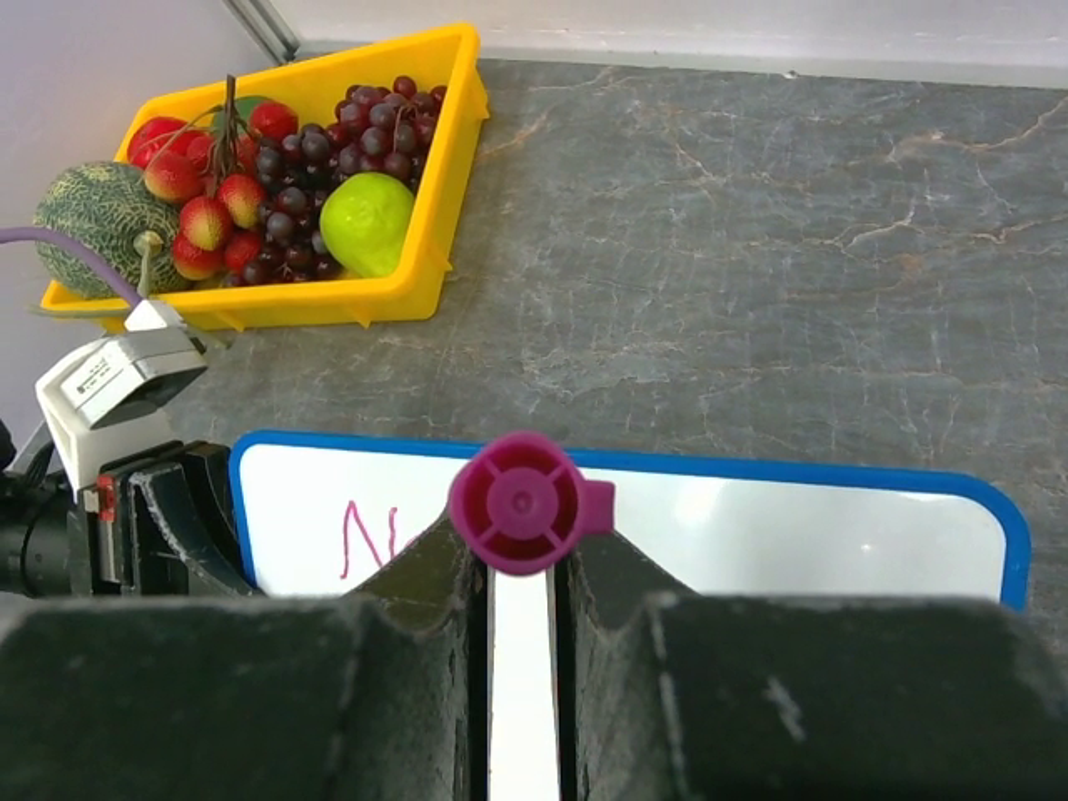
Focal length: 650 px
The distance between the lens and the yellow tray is 53 cm.
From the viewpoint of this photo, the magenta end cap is 8 cm away.
